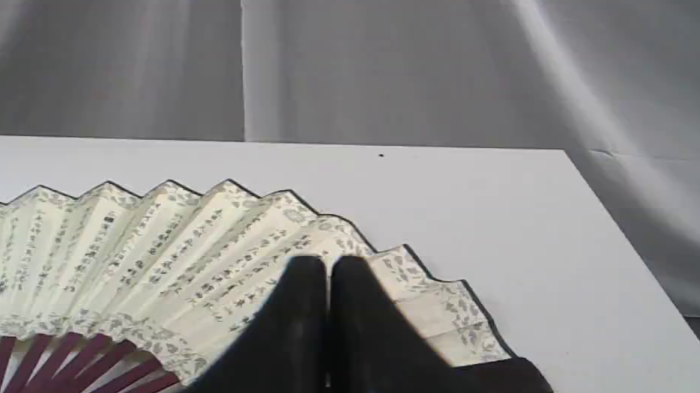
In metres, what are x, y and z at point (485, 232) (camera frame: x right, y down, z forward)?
(0.109, 0.029, 0.561)

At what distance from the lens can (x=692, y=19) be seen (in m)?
1.397

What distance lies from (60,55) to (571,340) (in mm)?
1353

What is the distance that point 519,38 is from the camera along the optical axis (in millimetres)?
1393

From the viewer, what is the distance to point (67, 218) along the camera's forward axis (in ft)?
1.818

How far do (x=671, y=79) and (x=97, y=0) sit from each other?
1.232 metres

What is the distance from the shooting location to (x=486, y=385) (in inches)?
15.96

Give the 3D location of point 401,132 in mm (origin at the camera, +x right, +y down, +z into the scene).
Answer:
(112, -140, 1478)

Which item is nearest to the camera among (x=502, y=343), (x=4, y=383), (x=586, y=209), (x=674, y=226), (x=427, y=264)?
(x=4, y=383)

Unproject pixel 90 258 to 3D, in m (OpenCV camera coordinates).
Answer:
(-0.193, 0.046, 0.506)

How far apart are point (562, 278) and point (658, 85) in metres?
1.113

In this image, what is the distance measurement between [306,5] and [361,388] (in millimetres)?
1361

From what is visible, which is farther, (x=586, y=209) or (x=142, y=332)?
(x=586, y=209)

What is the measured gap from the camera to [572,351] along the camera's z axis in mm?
439

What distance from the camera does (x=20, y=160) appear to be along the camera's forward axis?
65.1 centimetres

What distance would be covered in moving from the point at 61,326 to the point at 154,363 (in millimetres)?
83

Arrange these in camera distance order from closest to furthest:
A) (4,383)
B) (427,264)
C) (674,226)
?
1. (4,383)
2. (427,264)
3. (674,226)

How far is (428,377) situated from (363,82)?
1379 mm

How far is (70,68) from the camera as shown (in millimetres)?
1484

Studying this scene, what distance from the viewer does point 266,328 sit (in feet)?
0.293

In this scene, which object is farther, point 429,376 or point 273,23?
point 273,23

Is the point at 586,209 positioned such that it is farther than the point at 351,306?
Yes

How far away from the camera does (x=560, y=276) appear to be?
50.9cm
